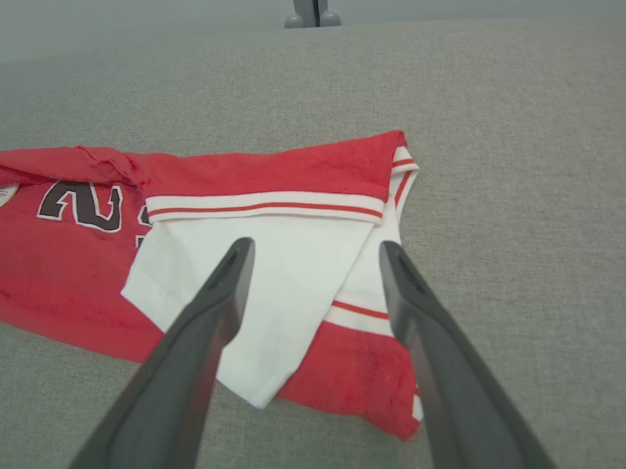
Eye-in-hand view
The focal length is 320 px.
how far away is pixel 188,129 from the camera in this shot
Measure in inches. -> about 11.1 inches
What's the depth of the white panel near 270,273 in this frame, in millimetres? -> about 199 millimetres
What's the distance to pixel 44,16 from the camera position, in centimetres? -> about 66.4 centimetres
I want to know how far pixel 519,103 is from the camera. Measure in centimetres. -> about 25.1 centimetres
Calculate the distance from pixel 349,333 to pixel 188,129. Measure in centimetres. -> about 22.4 centimetres
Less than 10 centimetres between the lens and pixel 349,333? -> nope
